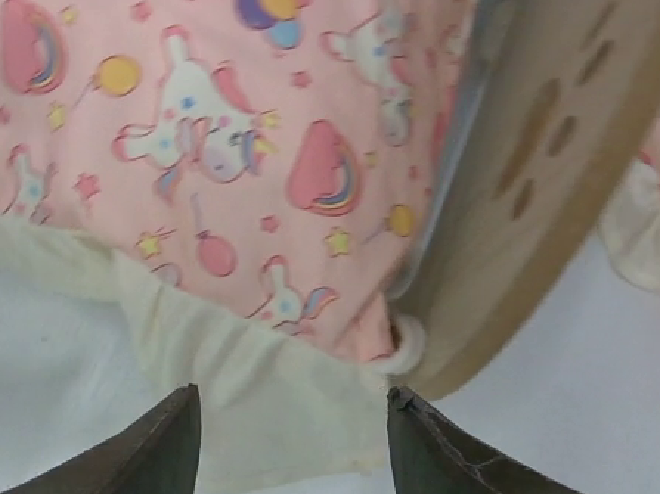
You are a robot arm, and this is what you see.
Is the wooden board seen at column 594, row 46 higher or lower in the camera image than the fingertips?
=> In the camera image, the wooden board seen at column 594, row 46 appears higher than the fingertips.
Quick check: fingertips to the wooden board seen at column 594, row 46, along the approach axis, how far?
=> 4.7 in from the fingertips.
